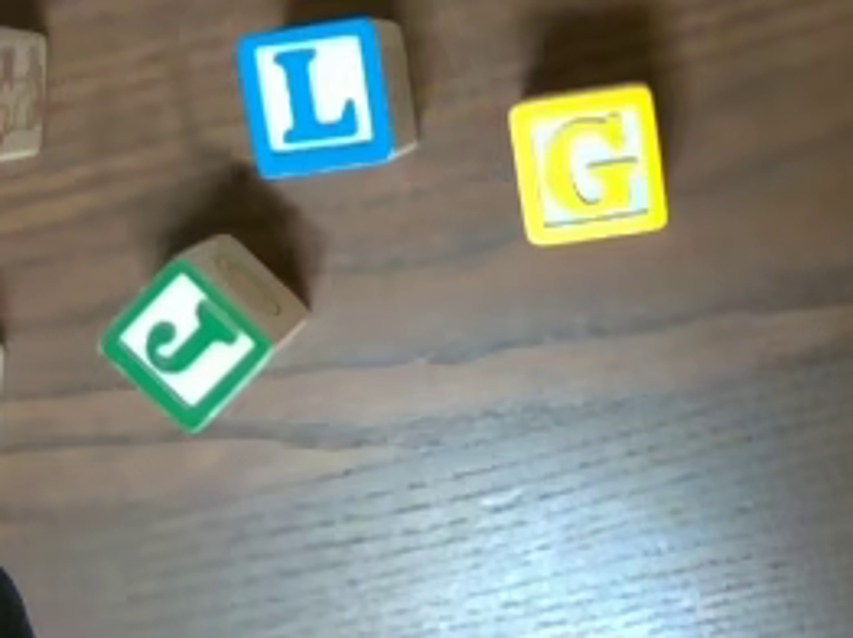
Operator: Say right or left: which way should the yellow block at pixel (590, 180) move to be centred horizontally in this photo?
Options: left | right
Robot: left
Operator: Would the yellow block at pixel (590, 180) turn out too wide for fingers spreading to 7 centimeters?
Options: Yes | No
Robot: No
